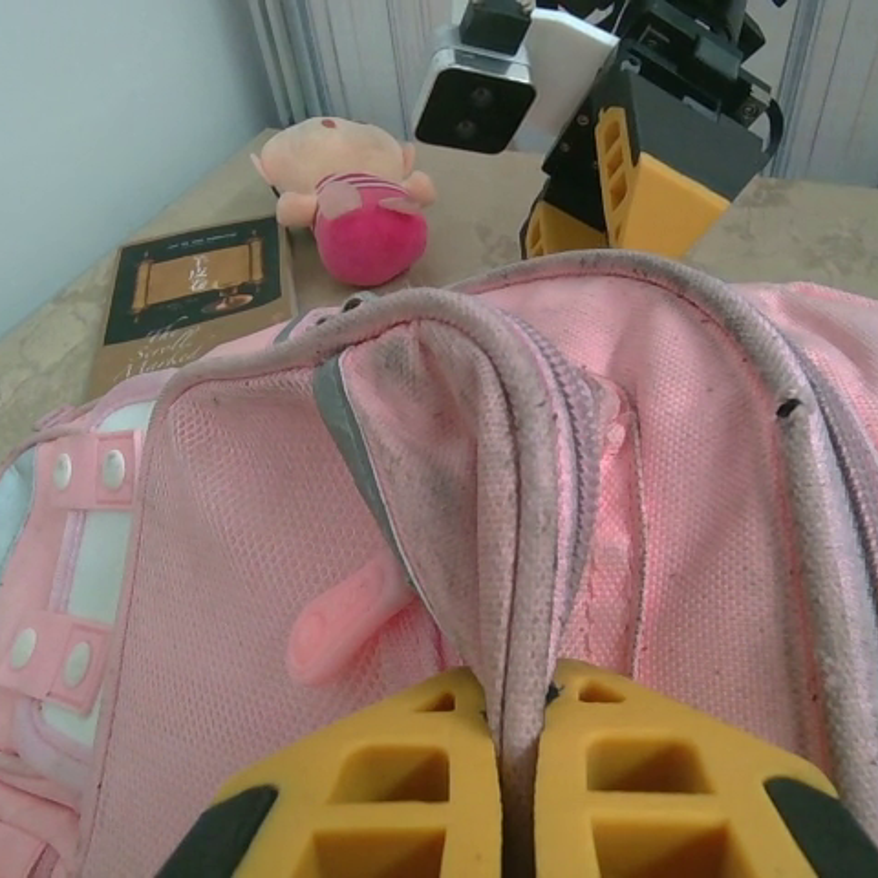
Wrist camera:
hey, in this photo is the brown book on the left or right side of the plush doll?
Left.
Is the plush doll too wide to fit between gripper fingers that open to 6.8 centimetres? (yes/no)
Yes.
